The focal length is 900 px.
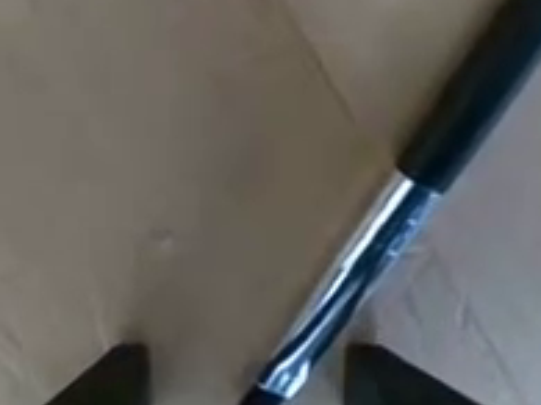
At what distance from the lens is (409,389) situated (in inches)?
3.64

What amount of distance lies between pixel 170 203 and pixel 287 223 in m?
0.013

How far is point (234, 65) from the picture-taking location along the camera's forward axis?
0.293 feet

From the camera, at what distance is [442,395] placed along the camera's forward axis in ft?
0.299

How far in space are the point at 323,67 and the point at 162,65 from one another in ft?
0.052

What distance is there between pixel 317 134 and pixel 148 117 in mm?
17

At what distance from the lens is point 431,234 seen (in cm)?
9.8

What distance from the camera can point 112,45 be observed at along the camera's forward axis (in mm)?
87

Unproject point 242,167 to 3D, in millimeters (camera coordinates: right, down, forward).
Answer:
(-3, -4, 94)

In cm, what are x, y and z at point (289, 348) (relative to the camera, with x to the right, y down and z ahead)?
(0.2, 1.7, 10.3)

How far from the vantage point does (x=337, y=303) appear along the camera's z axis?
10.1cm

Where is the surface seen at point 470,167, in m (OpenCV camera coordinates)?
(0.020, -0.004, 0.096)

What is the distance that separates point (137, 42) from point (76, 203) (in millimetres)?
18

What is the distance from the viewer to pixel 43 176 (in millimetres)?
92

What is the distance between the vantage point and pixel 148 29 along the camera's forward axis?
0.087 metres

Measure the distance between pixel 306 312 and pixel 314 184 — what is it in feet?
0.050

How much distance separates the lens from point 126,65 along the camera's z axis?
8.8cm
